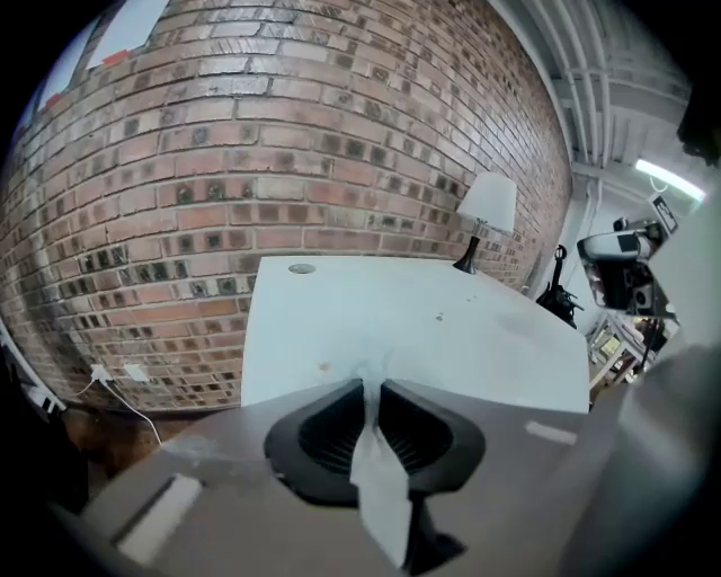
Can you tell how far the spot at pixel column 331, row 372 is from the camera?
Its depth is about 16.0 cm.
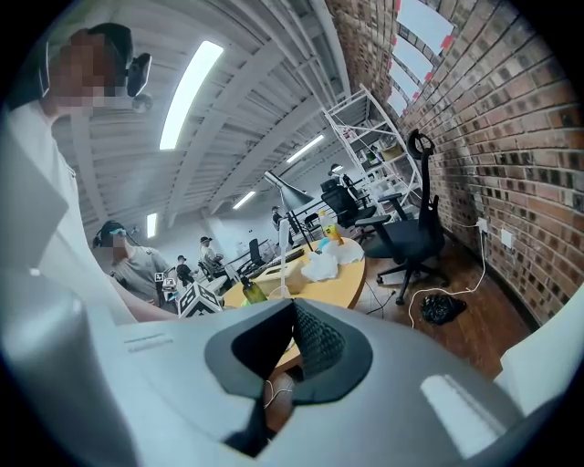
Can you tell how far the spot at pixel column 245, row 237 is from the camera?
Its depth is about 457.1 cm.
